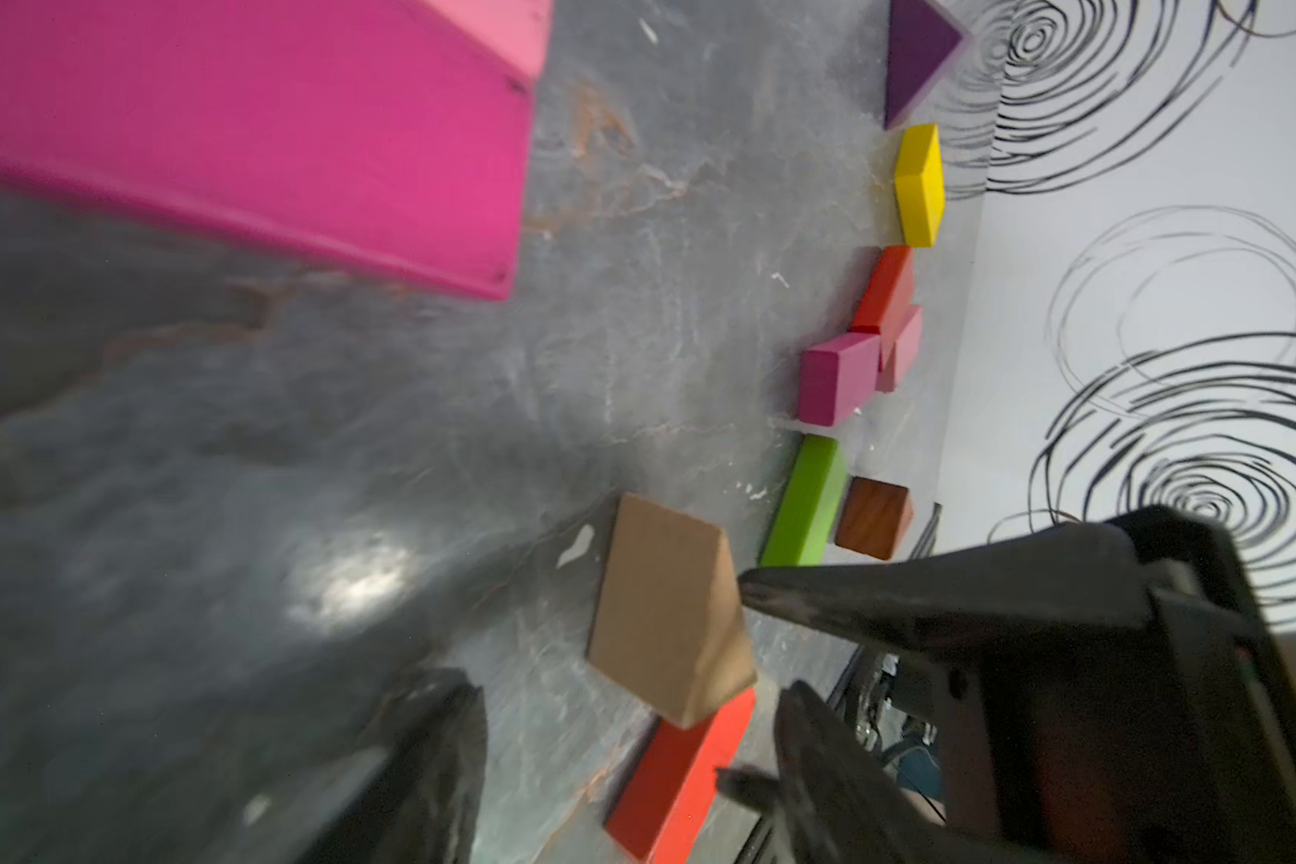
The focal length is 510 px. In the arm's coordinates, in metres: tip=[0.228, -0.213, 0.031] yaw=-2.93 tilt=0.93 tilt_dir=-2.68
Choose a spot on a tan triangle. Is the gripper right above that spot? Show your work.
Tan triangle: pixel (662, 626)
Going straight down, the gripper lands at: (540, 648)
Error right in the picture ≈ 0.019 m
Error up in the picture ≈ 0.002 m
Picture right, in the arm's axes = (cos(yaw), sin(yaw)) = (cos(-2.93), sin(-2.93)) = (-0.978, -0.210)
Picture up, in the arm's axes = (-sin(yaw), cos(yaw)) = (0.210, -0.978)
Move = error right × picture right + error up × picture up = 0.019 × (-0.978, -0.210) + 0.002 × (0.210, -0.978) = (-0.018, -0.006) m
Target = tip + move = (0.228, -0.213) + (-0.018, -0.006) = (0.210, -0.219) m
Distance to move = √((-0.018)² + (-0.006)²) = 0.019 m
Lined up (within 0.02 m)? 0.019 < 0.02, so yes
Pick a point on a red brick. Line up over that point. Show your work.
Red brick: pixel (681, 774)
Going straight down, the gripper lands at: (540, 648)
Error right in the picture ≈ 0.038 m
Error up in the picture ≈ -0.058 m
Picture right, in the arm's axes = (cos(yaw), sin(yaw)) = (cos(-2.93), sin(-2.93)) = (-0.978, -0.210)
Picture up, in the arm's axes = (-sin(yaw), cos(yaw)) = (0.210, -0.978)
Move = error right × picture right + error up × picture up = 0.038 × (-0.978, -0.210) + (-0.058) × (0.210, -0.978) = (-0.049, 0.049) m
Target = tip + move = (0.228, -0.213) + (-0.049, 0.049) = (0.179, -0.164) m
Distance to move = √((-0.049)² + 0.049²) = 0.069 m
Already lined up (within 0.02 m)? 0.069 ≥ 0.02, so no
